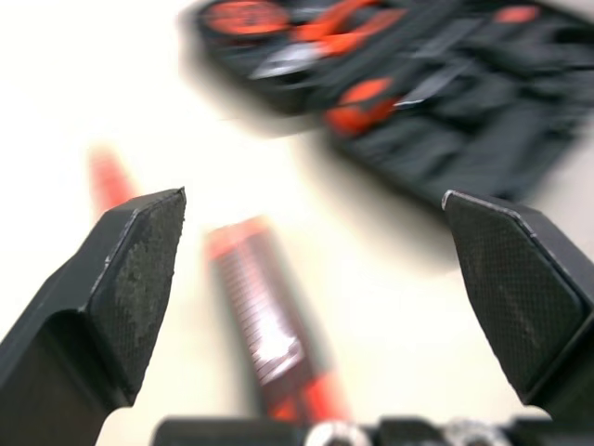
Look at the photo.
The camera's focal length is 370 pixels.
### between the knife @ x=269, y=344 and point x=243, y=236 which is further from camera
Point x=243, y=236.

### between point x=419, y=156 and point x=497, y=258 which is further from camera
Point x=419, y=156.

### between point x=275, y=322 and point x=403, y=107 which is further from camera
Point x=403, y=107.

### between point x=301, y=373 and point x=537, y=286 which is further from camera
Point x=301, y=373.

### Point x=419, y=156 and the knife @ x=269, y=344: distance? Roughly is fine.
15 centimeters.

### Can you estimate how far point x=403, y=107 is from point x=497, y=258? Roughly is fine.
21 centimeters.

